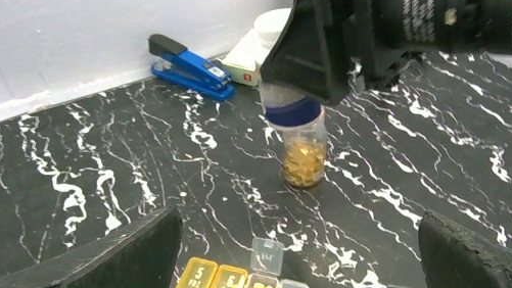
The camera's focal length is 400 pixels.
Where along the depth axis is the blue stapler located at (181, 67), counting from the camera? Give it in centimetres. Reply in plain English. From the viewpoint of this photo, the blue stapler located at (181, 67) is 60.1 cm away.
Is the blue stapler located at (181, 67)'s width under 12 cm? Yes
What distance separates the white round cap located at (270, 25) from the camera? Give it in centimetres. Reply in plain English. From the lens, the white round cap located at (270, 25) is about 29.6 cm away.
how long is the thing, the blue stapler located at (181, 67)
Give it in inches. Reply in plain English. Measured along its longest side, the blue stapler located at (181, 67) is about 5.8 in.
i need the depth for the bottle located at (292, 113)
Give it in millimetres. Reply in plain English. The depth of the bottle located at (292, 113) is 329 mm.
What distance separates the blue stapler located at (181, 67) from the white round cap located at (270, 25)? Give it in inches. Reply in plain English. A string stretched from the blue stapler located at (181, 67) to the white round cap located at (270, 25) would measure 13.6 in.
